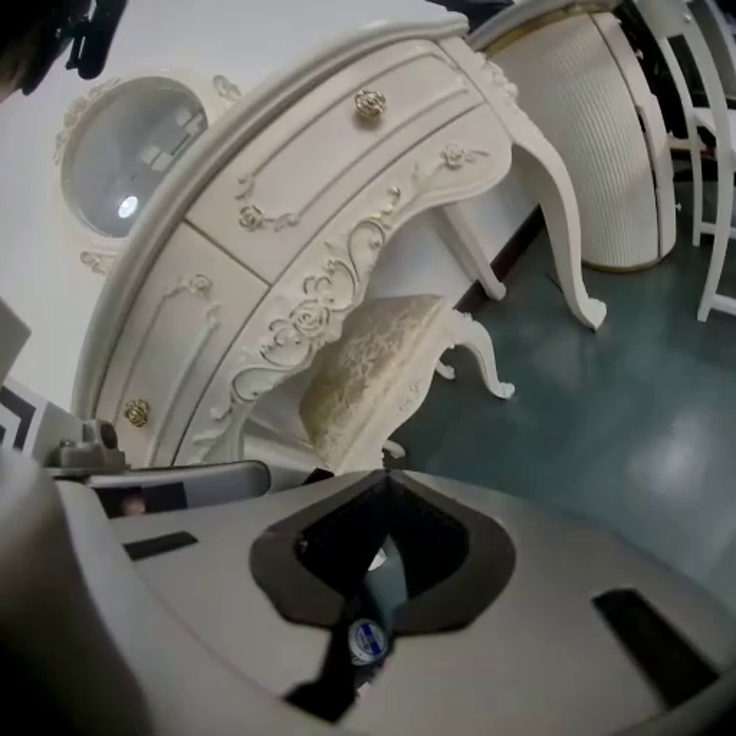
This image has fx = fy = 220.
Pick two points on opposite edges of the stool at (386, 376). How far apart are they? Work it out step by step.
Physical size ≈ 39.4 cm
Endpoints: (302, 422), (480, 326)
Apparent size = √((480 - 302)² + (422 - 326)²) = 202 px
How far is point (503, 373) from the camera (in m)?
0.617
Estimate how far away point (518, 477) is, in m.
0.446
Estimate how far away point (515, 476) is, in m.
0.452
